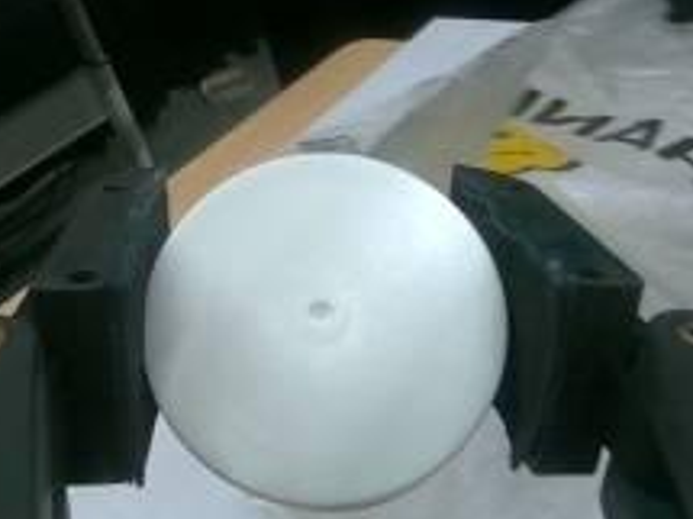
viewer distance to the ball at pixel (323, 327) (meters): 0.086
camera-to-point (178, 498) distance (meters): 0.295
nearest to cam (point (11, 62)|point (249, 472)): point (249, 472)
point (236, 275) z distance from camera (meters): 0.088
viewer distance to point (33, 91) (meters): 1.687
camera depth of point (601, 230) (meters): 0.377
